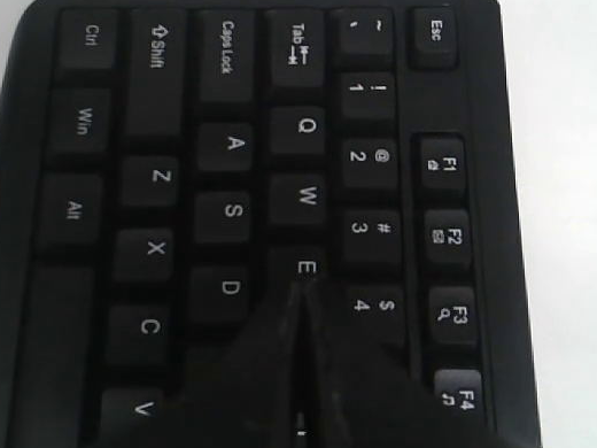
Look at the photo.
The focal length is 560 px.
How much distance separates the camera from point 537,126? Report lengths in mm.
163 mm
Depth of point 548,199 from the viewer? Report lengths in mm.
160 mm
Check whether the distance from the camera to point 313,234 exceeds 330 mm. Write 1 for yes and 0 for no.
0
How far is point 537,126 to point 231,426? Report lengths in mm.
134 mm
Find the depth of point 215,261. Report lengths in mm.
139 mm
